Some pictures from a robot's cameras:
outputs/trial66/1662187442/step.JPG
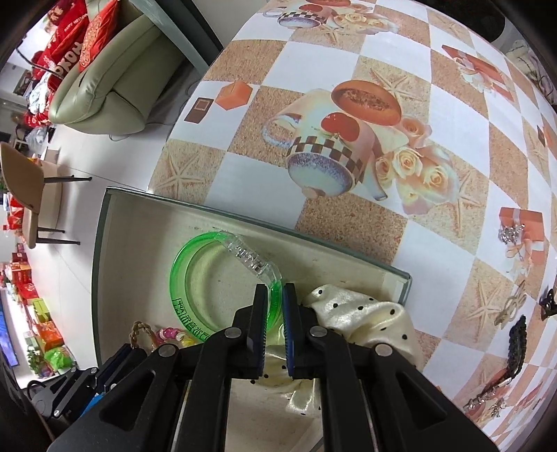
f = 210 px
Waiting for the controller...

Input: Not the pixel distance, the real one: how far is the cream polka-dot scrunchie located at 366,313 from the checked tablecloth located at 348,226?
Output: A straight line from the cream polka-dot scrunchie located at 366,313 to the checked tablecloth located at 348,226 would be 2.3 inches long.
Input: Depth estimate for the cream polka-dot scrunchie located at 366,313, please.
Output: The cream polka-dot scrunchie located at 366,313 appears at a camera distance of 3.4 inches.
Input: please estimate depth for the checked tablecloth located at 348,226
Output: Relative to the camera, the checked tablecloth located at 348,226 sits at a depth of 4.9 inches.
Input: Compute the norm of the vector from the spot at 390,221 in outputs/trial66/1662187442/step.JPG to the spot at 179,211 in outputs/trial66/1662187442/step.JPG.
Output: Straight-line distance, the spot at 390,221 in outputs/trial66/1662187442/step.JPG to the spot at 179,211 in outputs/trial66/1662187442/step.JPG: 5.7 inches.
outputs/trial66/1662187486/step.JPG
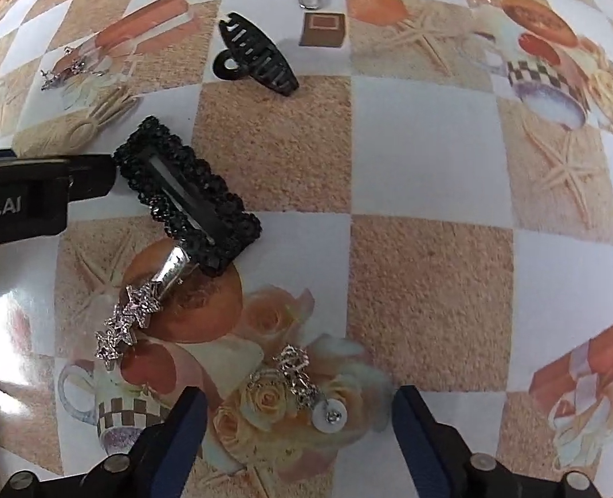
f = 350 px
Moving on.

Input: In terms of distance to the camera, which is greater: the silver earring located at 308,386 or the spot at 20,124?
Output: Checking the silver earring located at 308,386 against the spot at 20,124, the farther from the camera turns out to be the spot at 20,124.
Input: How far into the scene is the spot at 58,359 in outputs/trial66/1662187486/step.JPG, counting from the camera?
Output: From the look of it, the spot at 58,359 in outputs/trial66/1662187486/step.JPG is 5.1 inches from the camera.
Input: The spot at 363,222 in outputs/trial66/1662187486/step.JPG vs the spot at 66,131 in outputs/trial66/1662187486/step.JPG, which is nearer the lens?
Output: In the comparison between the spot at 363,222 in outputs/trial66/1662187486/step.JPG and the spot at 66,131 in outputs/trial66/1662187486/step.JPG, the closer to the camera is the spot at 363,222 in outputs/trial66/1662187486/step.JPG.
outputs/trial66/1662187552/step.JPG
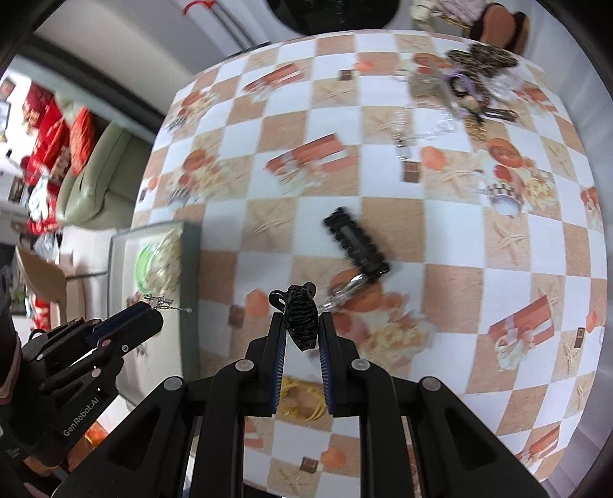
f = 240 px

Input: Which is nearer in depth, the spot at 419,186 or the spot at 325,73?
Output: Between the spot at 419,186 and the spot at 325,73, the one more in the foreground is the spot at 419,186.
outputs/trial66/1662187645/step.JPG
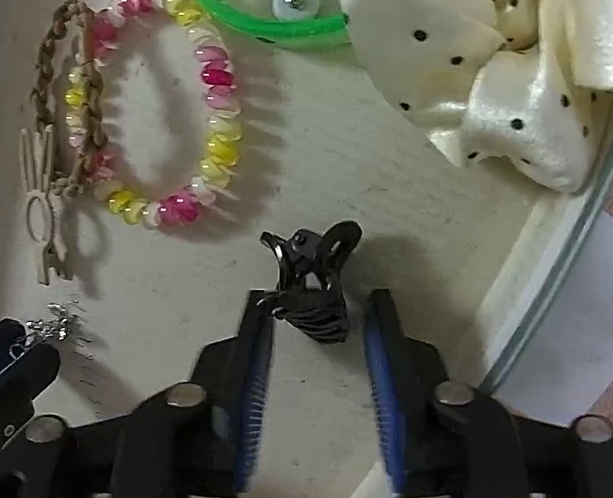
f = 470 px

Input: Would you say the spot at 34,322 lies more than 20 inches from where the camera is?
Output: no
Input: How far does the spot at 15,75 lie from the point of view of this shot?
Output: The spot at 15,75 appears at a camera distance of 5.9 inches.
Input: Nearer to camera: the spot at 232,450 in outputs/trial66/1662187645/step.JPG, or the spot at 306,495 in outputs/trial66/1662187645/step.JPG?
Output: For the spot at 232,450 in outputs/trial66/1662187645/step.JPG versus the spot at 306,495 in outputs/trial66/1662187645/step.JPG, closer to the camera is the spot at 232,450 in outputs/trial66/1662187645/step.JPG.
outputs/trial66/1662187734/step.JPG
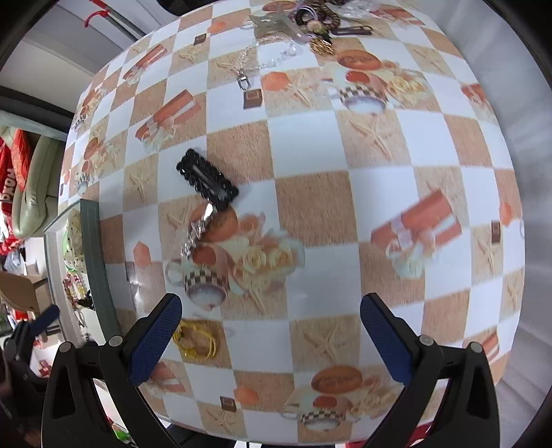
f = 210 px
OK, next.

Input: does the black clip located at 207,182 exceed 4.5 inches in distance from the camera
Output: yes
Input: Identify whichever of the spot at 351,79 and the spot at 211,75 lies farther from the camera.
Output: From the camera's viewpoint, the farther of the spot at 351,79 and the spot at 211,75 is the spot at 211,75.
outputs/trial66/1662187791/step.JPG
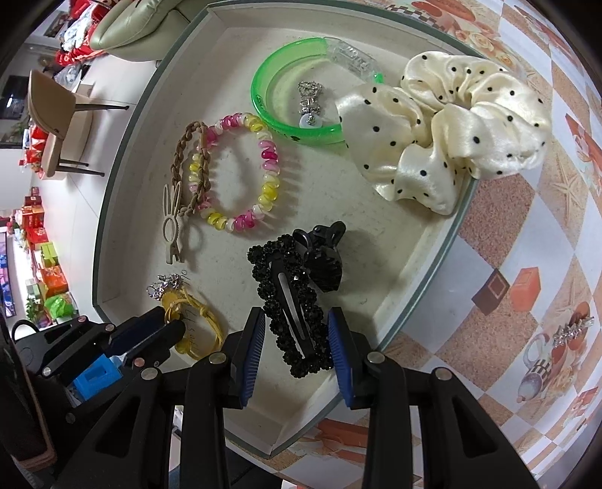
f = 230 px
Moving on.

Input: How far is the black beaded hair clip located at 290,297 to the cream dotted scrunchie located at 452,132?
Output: The straight-line distance between the black beaded hair clip located at 290,297 and the cream dotted scrunchie located at 452,132 is 4.3 inches.
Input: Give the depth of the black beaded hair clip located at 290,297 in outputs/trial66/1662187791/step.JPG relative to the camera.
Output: The distance between the lens and the black beaded hair clip located at 290,297 in outputs/trial66/1662187791/step.JPG is 4.8 inches.
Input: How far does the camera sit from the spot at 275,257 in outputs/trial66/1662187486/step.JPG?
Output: The camera is separated from the spot at 275,257 in outputs/trial66/1662187486/step.JPG by 5.1 inches.
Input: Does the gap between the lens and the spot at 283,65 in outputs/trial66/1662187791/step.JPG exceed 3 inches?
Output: yes
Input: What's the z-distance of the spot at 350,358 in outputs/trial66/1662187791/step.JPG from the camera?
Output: The range from the camera to the spot at 350,358 in outputs/trial66/1662187791/step.JPG is 3.1 inches.
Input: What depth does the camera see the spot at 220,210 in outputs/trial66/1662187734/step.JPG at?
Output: Relative to the camera, the spot at 220,210 in outputs/trial66/1662187734/step.JPG sits at a depth of 7.6 inches.
